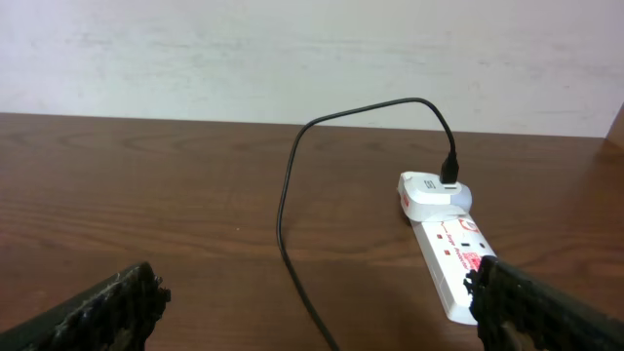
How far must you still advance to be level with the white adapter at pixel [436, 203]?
21.3 cm
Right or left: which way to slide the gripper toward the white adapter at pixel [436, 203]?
right
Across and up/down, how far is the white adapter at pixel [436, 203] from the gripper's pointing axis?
right 13.0 cm; down 9.2 cm
